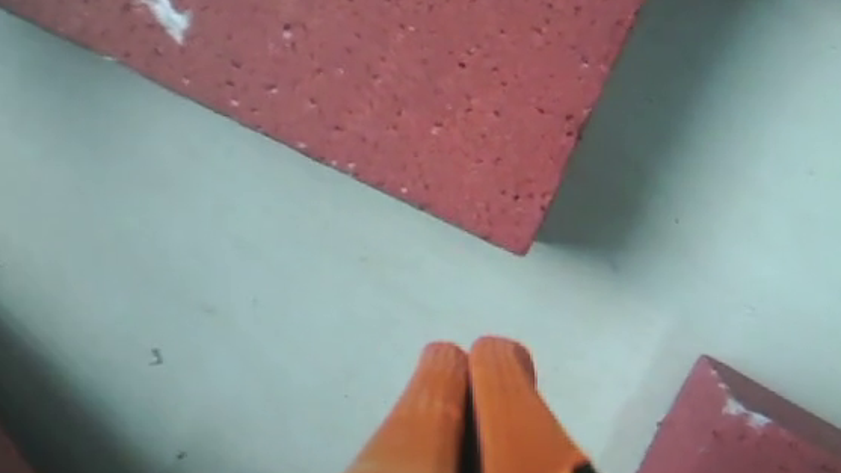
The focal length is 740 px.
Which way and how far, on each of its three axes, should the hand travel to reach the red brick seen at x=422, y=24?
1.3 centimetres to the left, 4.5 centimetres up, 10.4 centimetres forward
